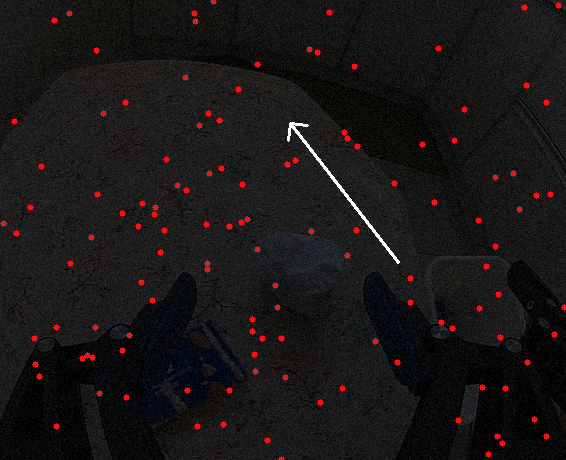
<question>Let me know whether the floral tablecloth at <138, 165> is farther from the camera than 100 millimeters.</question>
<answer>Yes.</answer>
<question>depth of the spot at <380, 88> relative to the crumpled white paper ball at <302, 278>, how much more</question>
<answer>Just about 752 millimeters.</answer>
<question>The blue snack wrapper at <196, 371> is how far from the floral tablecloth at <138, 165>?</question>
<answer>Roughly 229 millimeters.</answer>
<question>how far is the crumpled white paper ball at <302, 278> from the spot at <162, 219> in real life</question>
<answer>Close to 152 millimeters.</answer>
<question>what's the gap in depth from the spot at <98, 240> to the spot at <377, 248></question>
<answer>Approximately 74 millimeters.</answer>
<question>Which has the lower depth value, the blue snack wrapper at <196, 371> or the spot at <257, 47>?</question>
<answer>The blue snack wrapper at <196, 371> is nearer.</answer>
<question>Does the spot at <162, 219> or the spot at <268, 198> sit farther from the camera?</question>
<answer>The farther one is the spot at <268, 198>.</answer>
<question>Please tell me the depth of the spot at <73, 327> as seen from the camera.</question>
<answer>Around 186 millimeters.</answer>
